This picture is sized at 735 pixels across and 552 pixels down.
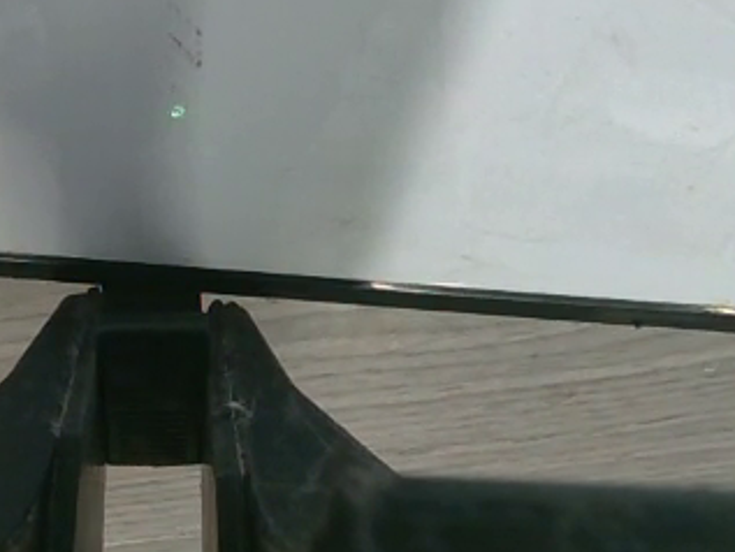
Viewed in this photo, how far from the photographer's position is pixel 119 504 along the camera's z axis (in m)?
0.191

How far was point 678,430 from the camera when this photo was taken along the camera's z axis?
202mm

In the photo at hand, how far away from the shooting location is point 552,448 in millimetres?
200

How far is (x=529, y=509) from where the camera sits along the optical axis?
37 mm

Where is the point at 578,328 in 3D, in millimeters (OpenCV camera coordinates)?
(36, 9, 189)

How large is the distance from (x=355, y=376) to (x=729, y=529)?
0.151 meters

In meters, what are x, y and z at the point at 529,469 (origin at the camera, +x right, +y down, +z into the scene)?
(0.029, 0.036, 0.201)

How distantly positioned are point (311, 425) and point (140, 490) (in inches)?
4.04

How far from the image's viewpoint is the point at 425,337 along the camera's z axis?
0.186 m

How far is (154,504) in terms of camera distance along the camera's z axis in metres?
0.192

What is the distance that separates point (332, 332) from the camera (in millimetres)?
182

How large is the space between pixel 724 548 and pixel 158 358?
99 mm

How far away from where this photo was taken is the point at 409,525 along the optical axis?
0.036 meters

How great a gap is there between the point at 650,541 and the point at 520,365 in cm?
15.6

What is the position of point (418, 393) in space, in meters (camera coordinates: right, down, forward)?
(0.008, 0.021, 0.190)

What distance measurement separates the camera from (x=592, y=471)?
0.668 feet
